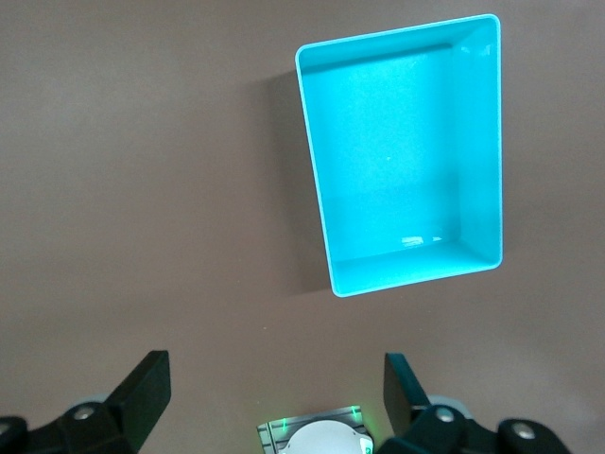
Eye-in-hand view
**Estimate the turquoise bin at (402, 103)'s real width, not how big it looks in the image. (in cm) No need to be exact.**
roughly 25 centimetres

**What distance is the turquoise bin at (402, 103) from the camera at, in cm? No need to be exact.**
roughly 53 centimetres

